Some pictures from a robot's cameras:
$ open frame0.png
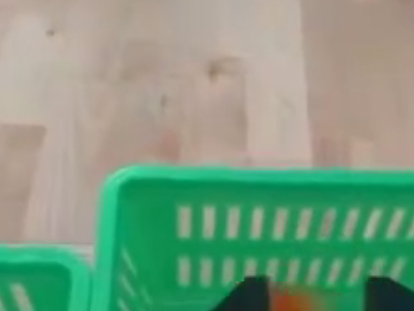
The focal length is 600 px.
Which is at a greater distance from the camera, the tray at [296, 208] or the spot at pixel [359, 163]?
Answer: spot at pixel [359, 163]
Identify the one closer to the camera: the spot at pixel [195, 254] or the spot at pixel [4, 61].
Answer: spot at pixel [195, 254]
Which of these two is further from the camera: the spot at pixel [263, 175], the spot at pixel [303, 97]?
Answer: spot at pixel [303, 97]
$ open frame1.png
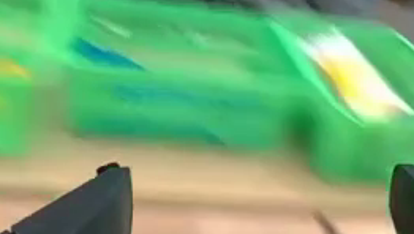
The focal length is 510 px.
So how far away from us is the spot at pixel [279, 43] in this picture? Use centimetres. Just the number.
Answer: 36.0
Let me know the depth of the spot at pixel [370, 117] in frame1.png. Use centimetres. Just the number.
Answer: 28.8
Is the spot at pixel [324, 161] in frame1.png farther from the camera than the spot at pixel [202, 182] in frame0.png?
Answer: yep
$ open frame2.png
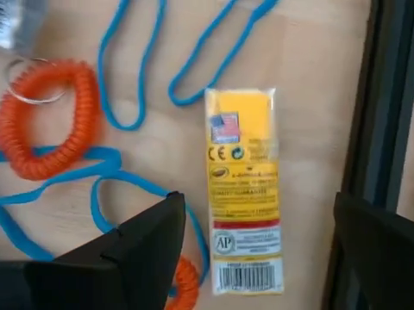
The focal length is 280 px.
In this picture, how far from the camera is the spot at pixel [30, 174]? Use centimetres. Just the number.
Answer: 13.0
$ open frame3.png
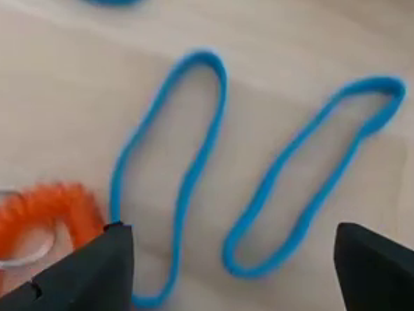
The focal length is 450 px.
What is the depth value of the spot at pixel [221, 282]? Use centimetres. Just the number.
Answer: 12.7
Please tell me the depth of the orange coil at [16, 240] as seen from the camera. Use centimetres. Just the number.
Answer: 11.9
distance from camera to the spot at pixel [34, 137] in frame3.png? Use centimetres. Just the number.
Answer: 13.0
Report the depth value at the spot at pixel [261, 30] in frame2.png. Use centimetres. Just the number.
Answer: 14.0
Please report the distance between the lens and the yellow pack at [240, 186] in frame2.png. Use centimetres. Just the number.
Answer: 12.3
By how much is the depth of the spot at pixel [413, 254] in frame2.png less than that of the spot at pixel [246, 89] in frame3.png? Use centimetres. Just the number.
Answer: 8.2
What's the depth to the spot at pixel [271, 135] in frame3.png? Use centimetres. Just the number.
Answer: 14.0
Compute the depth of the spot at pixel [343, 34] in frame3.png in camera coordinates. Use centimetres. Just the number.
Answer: 15.1
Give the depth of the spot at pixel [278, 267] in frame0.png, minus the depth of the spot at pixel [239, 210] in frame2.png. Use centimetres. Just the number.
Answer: 6.6
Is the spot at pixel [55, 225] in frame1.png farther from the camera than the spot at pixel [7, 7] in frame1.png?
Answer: nope
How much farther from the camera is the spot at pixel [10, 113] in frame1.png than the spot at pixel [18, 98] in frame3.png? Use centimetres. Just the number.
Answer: 12.4
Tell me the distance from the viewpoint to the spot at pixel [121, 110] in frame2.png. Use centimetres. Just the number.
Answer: 14.0
